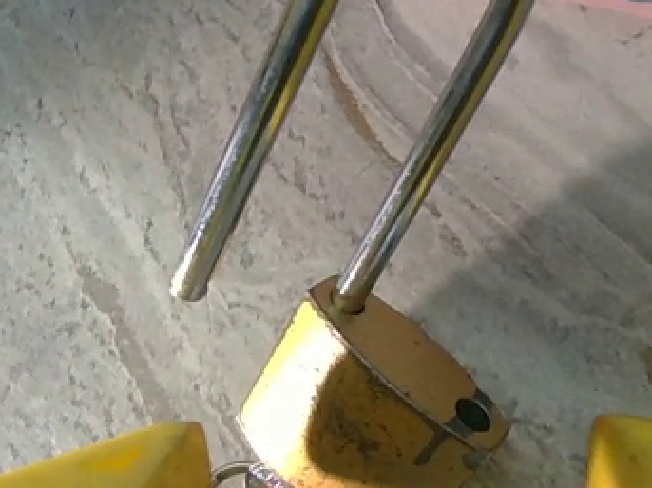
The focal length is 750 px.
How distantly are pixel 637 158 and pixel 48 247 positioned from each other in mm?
104

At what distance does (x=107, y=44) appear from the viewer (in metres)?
0.137

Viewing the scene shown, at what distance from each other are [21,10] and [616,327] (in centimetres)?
12.5

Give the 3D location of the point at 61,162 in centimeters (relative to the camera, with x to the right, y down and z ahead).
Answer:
(-4.9, -1.5, 14.1)

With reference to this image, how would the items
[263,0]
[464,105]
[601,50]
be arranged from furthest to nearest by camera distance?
[263,0] > [601,50] > [464,105]

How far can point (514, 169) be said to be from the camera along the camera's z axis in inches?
4.00

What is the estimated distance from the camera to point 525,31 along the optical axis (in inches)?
3.99

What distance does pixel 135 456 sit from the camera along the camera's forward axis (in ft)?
0.281

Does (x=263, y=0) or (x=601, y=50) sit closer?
(x=601, y=50)

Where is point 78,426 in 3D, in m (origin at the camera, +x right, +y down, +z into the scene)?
(-0.043, 0.031, 0.137)

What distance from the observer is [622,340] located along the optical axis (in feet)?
0.311

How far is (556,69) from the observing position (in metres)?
0.099

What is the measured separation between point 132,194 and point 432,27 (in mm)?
60

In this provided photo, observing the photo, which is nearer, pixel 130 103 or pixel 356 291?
pixel 356 291

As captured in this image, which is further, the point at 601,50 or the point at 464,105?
the point at 601,50

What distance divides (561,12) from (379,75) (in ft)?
0.094

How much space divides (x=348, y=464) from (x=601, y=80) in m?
0.060

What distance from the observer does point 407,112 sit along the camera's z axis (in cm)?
10.9

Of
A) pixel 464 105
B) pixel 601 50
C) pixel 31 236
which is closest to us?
pixel 464 105

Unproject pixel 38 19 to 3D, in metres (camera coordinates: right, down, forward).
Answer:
(-0.056, -0.044, 0.146)

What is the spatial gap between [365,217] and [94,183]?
54 mm

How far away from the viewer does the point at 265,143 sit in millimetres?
77

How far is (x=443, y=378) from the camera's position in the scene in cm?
9.6
